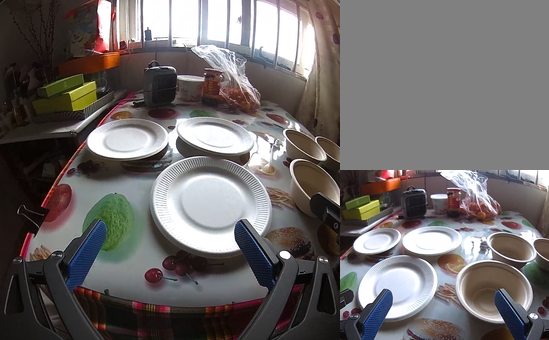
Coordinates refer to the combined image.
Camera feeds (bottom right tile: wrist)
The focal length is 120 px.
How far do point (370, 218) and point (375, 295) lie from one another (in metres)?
0.49

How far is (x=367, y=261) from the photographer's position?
306 mm

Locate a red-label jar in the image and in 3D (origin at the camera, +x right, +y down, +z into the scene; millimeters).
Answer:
(453, 201), at (40, -237, 509)

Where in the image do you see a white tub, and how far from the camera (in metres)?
(441, 203), 0.560 metres

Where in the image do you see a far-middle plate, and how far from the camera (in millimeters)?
(432, 240), 369 millimeters

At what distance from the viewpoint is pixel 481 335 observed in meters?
0.15

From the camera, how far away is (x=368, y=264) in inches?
11.63

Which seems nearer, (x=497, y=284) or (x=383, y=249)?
(x=497, y=284)

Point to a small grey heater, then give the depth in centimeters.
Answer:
[414, 203], 50.2 centimeters

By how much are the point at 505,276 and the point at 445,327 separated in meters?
0.14

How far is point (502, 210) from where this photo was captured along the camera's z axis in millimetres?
700

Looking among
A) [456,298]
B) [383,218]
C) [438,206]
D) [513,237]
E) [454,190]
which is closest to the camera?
[456,298]

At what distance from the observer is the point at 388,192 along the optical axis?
679 millimetres

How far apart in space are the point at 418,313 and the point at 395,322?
0.04 metres

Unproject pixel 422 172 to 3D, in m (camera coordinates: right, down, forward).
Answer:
(-0.154, -0.574, 0.714)

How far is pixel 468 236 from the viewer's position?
40.0 cm

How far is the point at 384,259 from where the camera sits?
290 millimetres

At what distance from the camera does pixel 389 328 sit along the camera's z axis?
0.530 feet

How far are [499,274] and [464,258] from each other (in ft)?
0.35

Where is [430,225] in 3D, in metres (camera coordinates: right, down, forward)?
(-0.056, -0.116, 0.477)

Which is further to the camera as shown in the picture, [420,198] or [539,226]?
[539,226]
